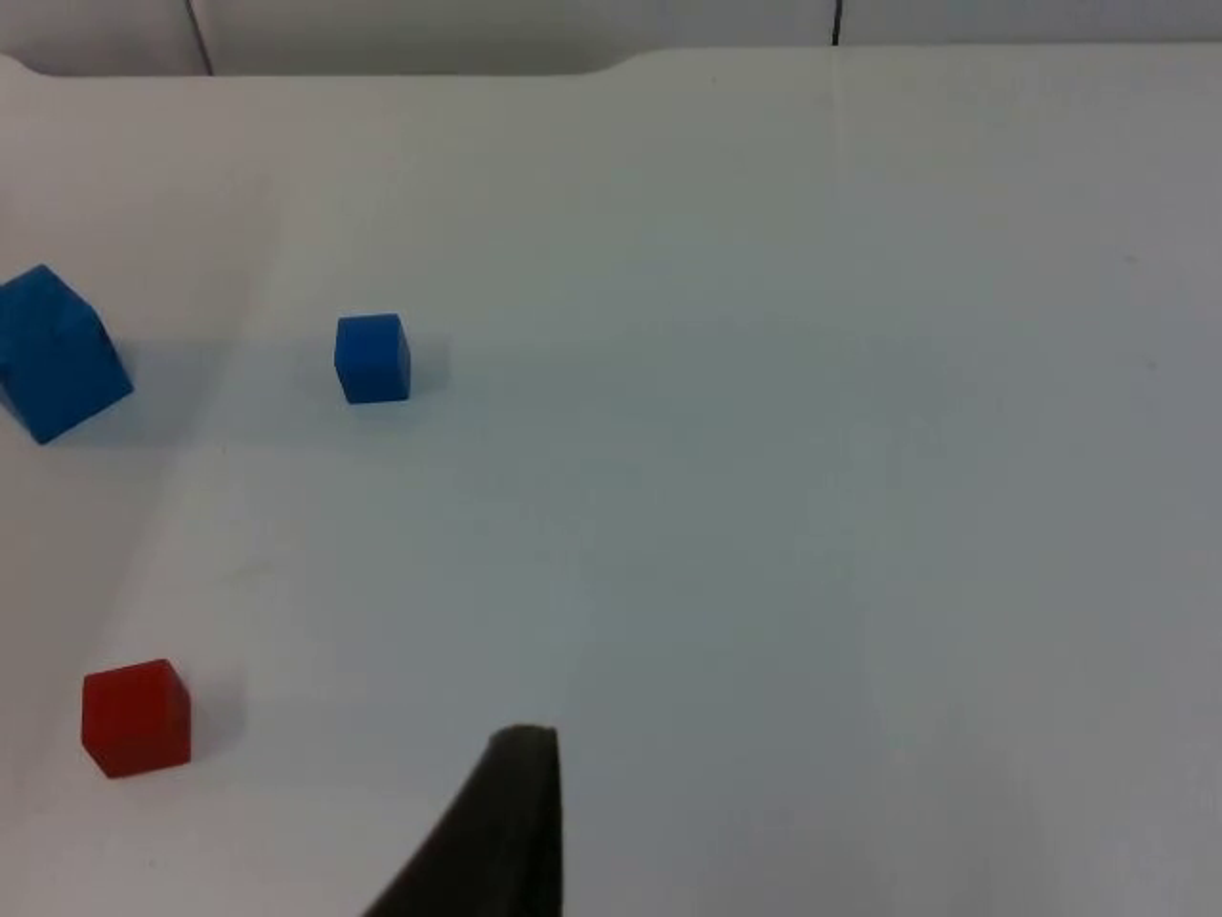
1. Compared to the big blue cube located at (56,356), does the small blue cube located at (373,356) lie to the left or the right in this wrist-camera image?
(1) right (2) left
(1) right
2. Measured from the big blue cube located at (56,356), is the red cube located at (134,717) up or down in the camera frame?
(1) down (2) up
(1) down
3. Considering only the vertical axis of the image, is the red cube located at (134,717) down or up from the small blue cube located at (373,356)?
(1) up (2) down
(2) down
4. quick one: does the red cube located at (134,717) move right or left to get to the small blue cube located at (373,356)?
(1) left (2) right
(2) right
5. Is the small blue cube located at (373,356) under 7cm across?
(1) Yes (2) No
(1) Yes
